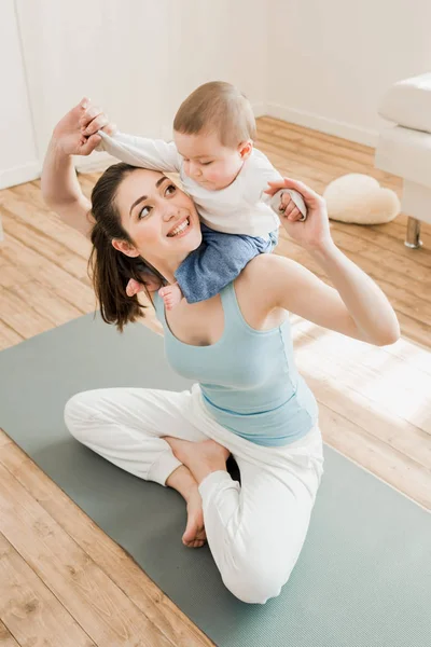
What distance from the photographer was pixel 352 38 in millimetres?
3676

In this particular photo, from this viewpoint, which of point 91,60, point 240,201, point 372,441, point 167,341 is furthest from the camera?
point 91,60

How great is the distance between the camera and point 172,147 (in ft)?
4.56

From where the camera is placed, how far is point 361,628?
4.78 feet

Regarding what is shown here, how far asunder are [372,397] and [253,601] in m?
0.79

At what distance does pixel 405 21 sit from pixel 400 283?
1475mm

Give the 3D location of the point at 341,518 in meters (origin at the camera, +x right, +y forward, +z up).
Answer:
(0.29, 1.70, -0.44)

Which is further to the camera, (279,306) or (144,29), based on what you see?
(144,29)

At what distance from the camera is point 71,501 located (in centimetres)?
180

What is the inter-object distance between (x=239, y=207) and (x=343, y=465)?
2.71ft

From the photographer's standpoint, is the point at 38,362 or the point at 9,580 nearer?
the point at 9,580

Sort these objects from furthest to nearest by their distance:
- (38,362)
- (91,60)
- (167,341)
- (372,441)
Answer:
(91,60)
(38,362)
(372,441)
(167,341)

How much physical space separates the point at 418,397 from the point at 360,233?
1055 millimetres

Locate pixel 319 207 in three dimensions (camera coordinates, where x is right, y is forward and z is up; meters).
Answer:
(0.16, 1.13, 0.18)

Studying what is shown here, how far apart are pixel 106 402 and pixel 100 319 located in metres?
0.64

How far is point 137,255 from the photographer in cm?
146

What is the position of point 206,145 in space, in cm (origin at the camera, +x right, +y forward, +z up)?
(-2, 127, 30)

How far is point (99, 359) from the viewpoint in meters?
2.29

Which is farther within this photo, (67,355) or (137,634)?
(67,355)

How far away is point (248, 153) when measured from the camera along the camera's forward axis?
1316 millimetres

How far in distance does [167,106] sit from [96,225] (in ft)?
8.44

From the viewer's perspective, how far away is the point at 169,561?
1.62m

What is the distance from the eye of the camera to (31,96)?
3391mm
